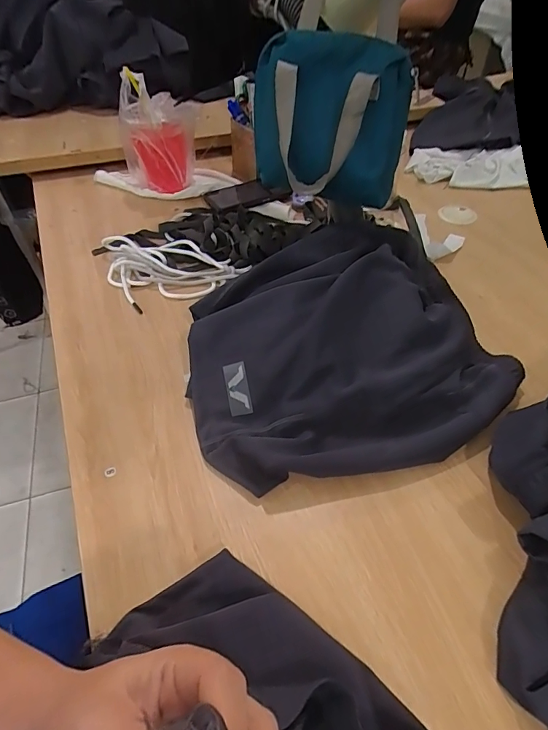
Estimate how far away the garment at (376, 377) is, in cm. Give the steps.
Opposite edges: (190, 368), (524, 368)
Real span ~ 38.6 cm
Apparent span = 524 - 190 = 334 px
Focal length ~ 420 px
Distance = focal length * real span / apparent span = 420 * 38.6 / 334 = 48.5 cm
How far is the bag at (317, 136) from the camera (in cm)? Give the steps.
Opposite edges: (346, 33), (346, 204)
Real span ~ 21.4 cm
Apparent span = 204 - 33 = 171 px
Distance = focal length * real span / apparent span = 420 * 21.4 / 171 = 52.6 cm
